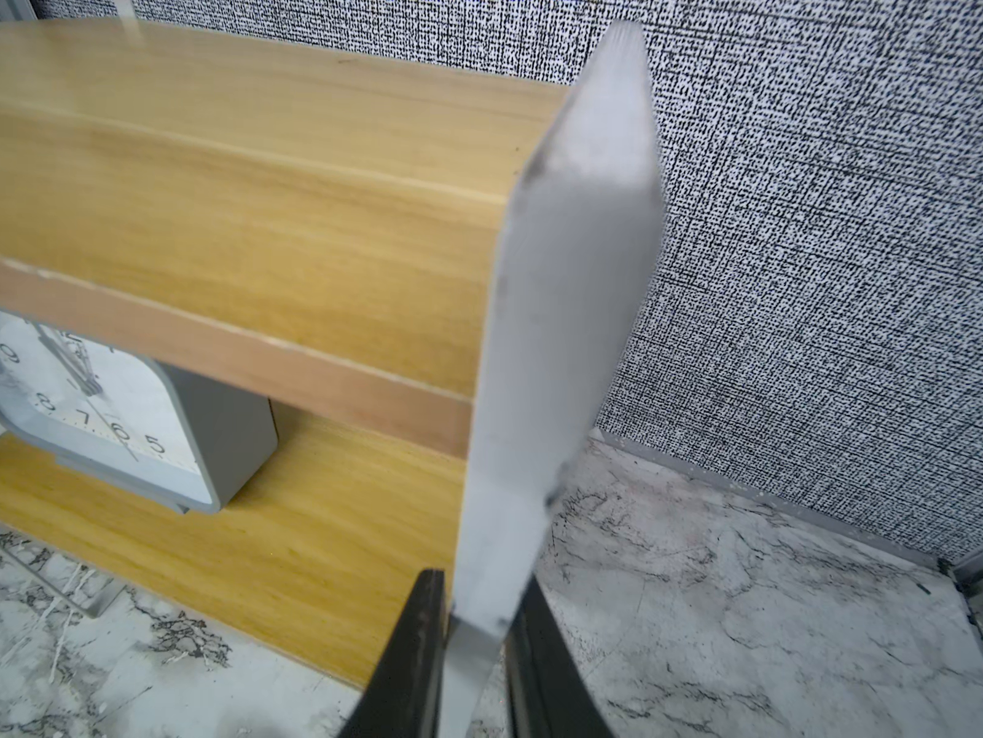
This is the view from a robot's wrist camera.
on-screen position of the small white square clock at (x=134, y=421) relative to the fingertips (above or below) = above
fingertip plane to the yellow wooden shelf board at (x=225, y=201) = 4 centimeters
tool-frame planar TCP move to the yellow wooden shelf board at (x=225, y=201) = 6 centimeters to the left / 7 centimeters up
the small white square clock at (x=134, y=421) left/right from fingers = 17 centimeters to the left
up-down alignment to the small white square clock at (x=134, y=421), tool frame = 3 centimeters down
